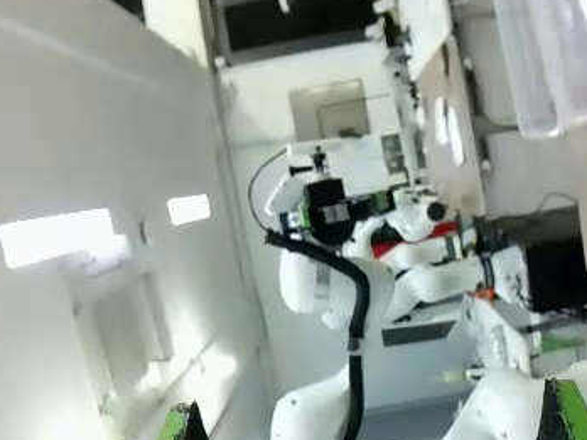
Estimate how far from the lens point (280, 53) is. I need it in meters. Somewhere near 5.328 meters.
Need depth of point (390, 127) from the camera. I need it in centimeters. Approximately 532.5 centimeters.
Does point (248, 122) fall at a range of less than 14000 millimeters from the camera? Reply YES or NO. YES
